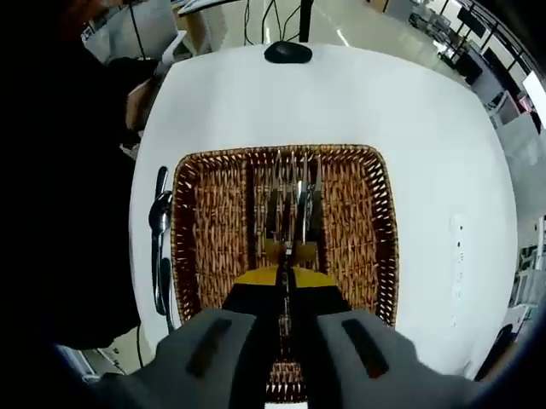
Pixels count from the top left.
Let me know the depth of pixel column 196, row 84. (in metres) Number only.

0.293

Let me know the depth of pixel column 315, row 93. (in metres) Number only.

0.278

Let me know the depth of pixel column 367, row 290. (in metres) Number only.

0.189

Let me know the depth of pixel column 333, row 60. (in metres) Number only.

0.306

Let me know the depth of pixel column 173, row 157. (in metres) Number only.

0.250

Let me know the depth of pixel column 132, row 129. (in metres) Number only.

0.507

